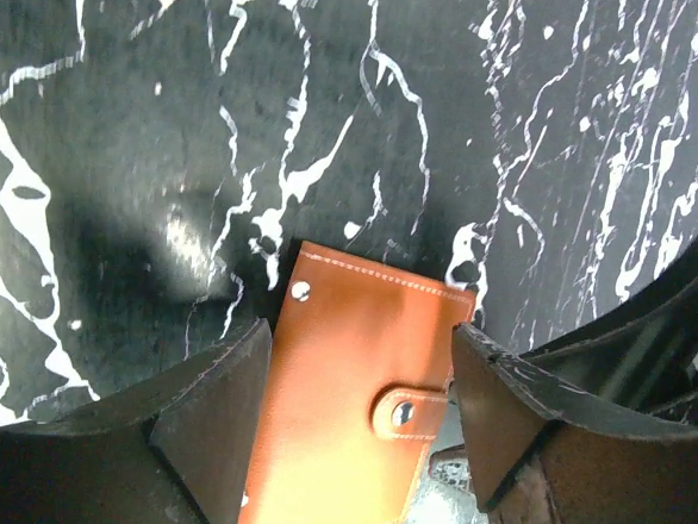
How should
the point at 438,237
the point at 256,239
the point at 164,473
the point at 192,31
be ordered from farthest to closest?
the point at 438,237, the point at 256,239, the point at 192,31, the point at 164,473

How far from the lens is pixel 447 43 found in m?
0.176

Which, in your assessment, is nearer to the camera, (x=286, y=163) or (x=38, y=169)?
(x=38, y=169)

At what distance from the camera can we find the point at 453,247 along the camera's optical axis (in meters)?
0.196

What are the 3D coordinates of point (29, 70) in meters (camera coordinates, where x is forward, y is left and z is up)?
(0.118, 0.080, 0.048)

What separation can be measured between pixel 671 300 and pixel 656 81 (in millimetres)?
153

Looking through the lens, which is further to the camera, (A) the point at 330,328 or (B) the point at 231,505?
(A) the point at 330,328

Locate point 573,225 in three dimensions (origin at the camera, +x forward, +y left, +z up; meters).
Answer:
(0.233, -0.115, 0.019)

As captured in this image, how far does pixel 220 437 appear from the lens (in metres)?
0.102

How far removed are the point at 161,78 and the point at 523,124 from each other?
0.485ft

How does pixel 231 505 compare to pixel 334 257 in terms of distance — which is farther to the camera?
pixel 334 257

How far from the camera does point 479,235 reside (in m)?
0.202

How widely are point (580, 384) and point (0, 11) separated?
21.6cm

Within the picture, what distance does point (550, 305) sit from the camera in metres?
0.235

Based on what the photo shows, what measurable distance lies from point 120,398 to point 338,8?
0.133 metres

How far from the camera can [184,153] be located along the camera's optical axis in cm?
13.9

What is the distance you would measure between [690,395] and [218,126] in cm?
15.7

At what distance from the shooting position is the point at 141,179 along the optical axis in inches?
5.30

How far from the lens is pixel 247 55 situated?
0.466 ft

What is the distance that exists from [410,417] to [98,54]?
0.516 ft

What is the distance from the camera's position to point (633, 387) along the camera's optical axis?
172 millimetres

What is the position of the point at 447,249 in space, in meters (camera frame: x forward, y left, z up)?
(0.195, -0.042, 0.005)

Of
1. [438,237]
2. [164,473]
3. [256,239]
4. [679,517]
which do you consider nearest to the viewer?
[679,517]
